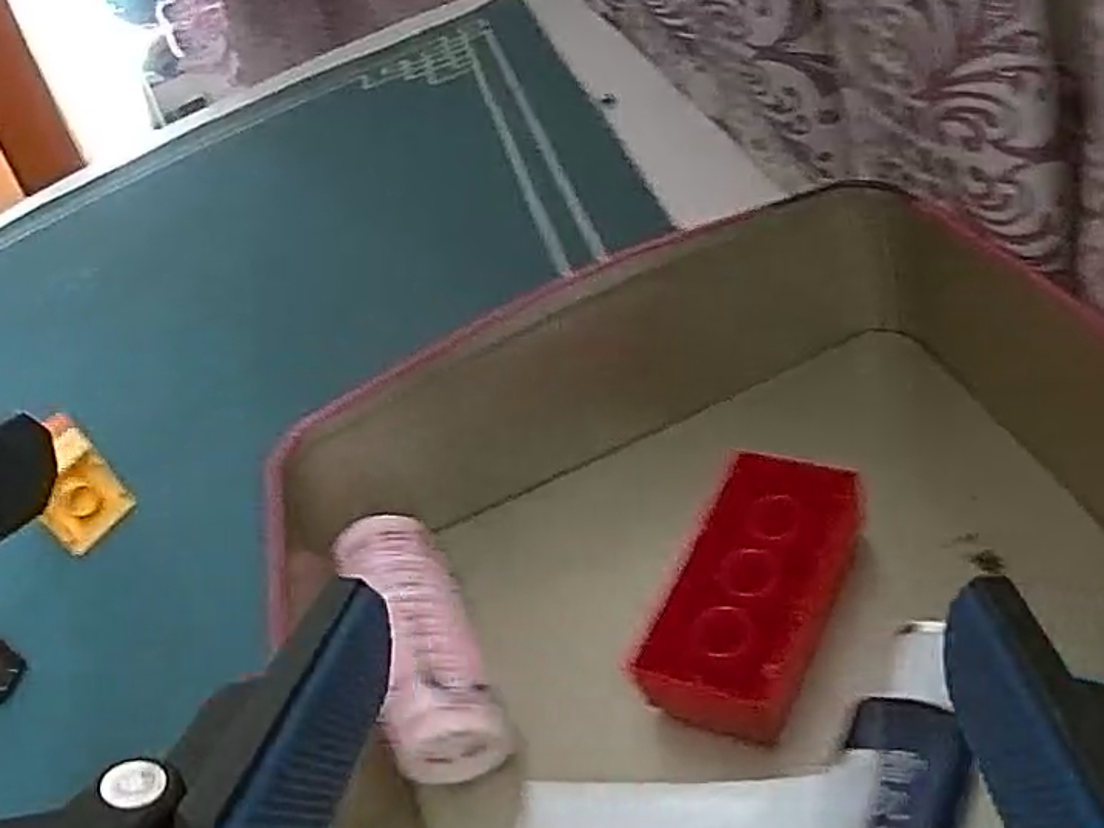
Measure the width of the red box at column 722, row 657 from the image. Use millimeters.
Best guess: 35 millimeters.
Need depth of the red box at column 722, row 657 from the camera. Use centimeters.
Somewhere near 18.9 centimeters.
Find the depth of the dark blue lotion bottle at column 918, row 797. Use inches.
Maybe 6.1 inches.
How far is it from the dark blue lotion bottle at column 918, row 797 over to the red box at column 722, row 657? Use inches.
Estimated: 2.0 inches.
